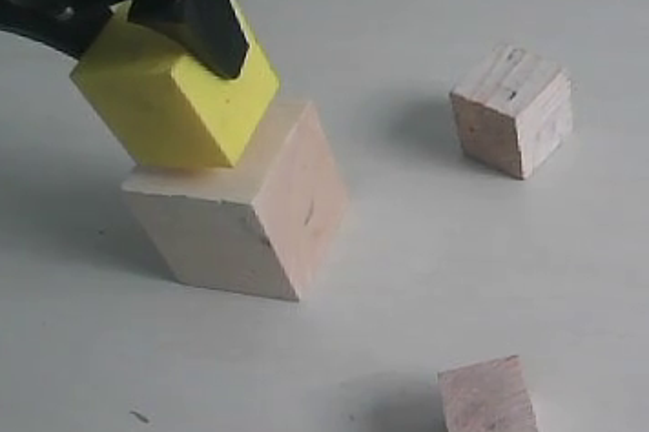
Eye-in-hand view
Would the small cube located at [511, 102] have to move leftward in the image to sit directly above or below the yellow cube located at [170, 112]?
yes

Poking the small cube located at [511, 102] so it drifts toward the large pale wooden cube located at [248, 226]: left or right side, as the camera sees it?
right

